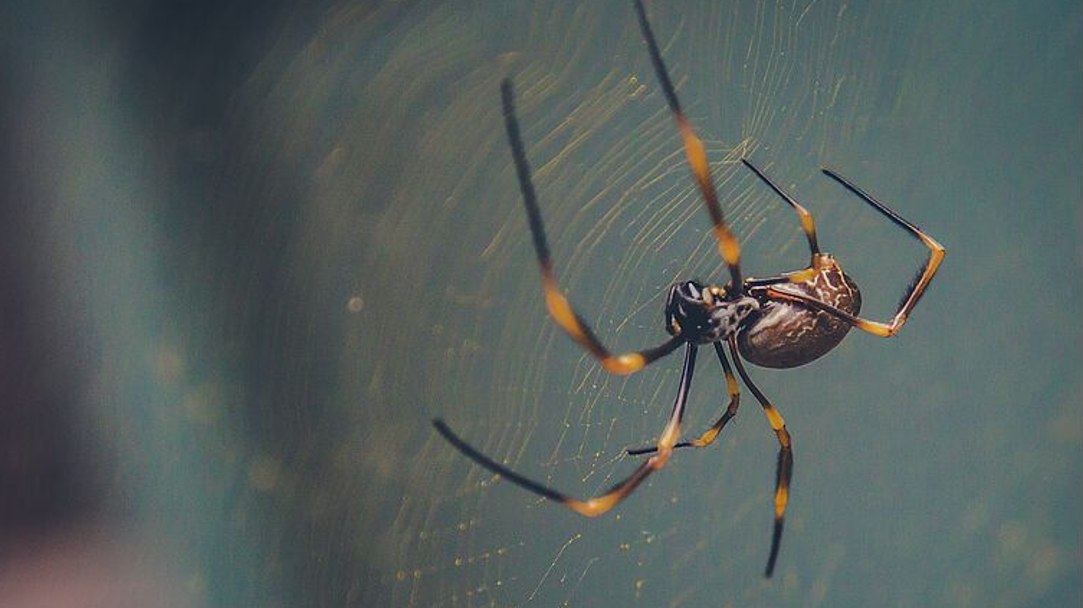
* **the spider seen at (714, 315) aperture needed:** 55 mm
